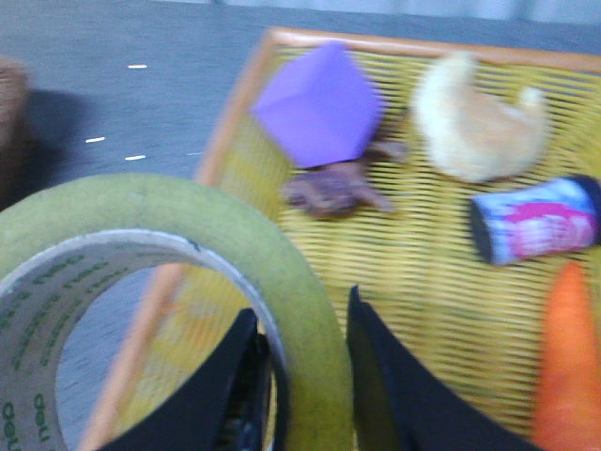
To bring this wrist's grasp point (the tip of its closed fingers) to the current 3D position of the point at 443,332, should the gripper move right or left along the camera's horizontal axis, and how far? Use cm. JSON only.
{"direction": "right", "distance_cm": 9.3}

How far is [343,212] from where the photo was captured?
34.2 cm

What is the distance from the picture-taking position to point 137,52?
1.579 feet

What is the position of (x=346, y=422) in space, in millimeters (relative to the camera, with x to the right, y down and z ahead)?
(11, 46, 103)

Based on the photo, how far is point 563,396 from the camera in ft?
0.805

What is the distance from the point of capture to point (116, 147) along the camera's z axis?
41.9 centimetres

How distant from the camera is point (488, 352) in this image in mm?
297

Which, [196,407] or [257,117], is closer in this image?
[196,407]

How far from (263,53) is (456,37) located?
21.0 centimetres

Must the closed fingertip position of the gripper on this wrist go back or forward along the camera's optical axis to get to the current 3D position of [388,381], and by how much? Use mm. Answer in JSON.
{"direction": "back", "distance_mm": 38}

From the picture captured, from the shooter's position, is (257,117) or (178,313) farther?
(257,117)

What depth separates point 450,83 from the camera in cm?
32.7

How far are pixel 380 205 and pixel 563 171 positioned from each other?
0.149m

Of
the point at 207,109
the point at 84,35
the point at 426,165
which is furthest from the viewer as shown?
the point at 84,35

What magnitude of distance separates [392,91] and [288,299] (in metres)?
0.301

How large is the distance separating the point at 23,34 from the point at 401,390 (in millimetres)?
583

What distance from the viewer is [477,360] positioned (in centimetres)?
29.6

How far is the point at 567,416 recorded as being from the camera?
239 mm

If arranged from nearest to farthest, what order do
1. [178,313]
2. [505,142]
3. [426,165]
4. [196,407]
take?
1. [196,407]
2. [178,313]
3. [505,142]
4. [426,165]

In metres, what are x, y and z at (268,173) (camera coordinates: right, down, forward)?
(-0.022, -0.031, 0.350)

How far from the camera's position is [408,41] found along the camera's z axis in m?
0.356

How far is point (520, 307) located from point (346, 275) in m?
0.116

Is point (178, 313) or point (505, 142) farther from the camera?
point (505, 142)

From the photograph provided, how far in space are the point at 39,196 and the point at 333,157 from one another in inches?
9.60

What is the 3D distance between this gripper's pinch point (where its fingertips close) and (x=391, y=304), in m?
0.213

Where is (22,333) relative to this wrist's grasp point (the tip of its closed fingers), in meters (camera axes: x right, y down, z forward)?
(-0.076, 0.000, 0.008)

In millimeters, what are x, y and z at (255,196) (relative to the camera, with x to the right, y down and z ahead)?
(-31, -13, 340)
